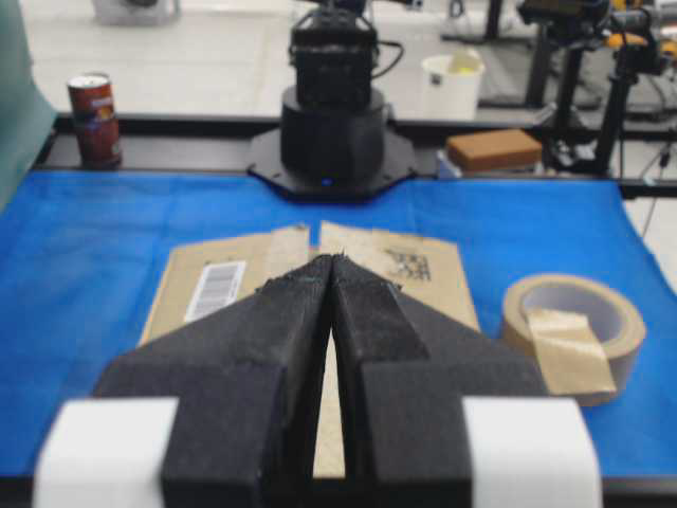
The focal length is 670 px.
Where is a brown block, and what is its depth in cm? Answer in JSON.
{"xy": [491, 148], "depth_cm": 81.3}
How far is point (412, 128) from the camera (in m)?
0.898
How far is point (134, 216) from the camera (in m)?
0.708
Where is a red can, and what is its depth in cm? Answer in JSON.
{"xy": [94, 118], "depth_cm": 80.8}
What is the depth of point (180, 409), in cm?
6.8
